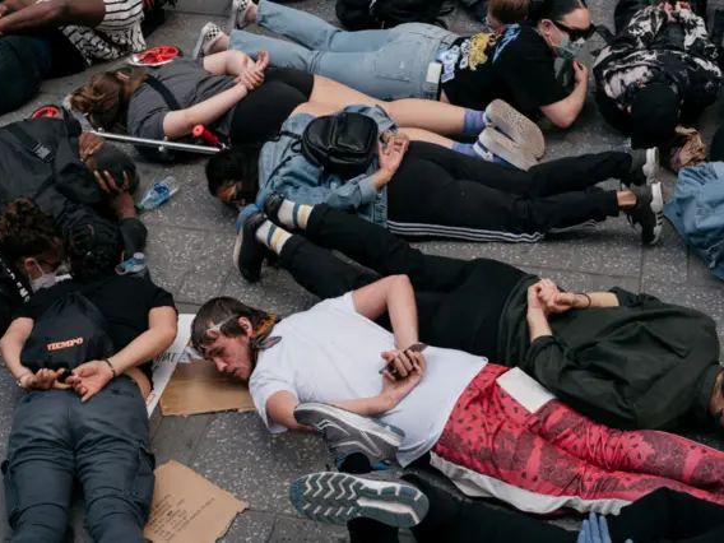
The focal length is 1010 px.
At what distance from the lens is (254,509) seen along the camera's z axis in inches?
135

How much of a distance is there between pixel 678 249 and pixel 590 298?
2.91 ft

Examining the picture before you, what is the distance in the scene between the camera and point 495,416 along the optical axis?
11.0 ft

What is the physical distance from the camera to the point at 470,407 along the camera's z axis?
11.0 feet

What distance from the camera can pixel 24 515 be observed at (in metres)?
3.28

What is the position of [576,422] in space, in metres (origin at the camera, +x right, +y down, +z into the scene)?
(0.70, 0.49, 3.31)

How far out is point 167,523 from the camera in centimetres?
340

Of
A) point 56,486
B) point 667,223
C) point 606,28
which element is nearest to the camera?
point 56,486

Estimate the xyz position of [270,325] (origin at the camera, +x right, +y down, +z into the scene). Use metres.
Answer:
(-0.33, 0.20, 3.71)

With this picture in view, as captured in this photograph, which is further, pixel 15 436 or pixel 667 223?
pixel 667 223

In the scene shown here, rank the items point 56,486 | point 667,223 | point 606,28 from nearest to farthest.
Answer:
point 56,486, point 667,223, point 606,28

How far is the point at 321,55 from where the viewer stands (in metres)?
5.34

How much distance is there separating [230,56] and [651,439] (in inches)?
117

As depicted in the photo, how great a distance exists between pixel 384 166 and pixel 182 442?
4.91ft

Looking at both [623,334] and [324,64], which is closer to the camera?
[623,334]

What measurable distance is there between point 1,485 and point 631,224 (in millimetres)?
2723

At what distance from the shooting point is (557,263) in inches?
169

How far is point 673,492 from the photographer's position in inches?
114

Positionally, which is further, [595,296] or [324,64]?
[324,64]

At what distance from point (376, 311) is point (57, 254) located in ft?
4.31

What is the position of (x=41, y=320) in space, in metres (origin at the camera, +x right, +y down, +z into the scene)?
(-1.19, 0.18, 3.76)

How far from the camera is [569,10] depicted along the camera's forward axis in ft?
16.7

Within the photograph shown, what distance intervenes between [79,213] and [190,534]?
1653mm
